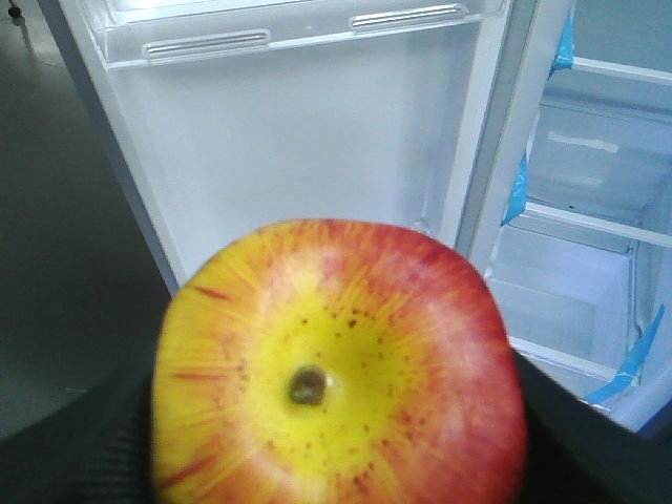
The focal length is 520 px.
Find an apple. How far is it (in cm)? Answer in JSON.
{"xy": [336, 336], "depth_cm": 8.8}
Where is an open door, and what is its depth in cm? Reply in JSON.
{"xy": [305, 137], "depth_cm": 49.5}
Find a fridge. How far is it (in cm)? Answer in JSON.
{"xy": [588, 263], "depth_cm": 114.2}
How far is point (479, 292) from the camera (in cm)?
9.3
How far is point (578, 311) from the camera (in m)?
1.218
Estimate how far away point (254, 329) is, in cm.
8.7
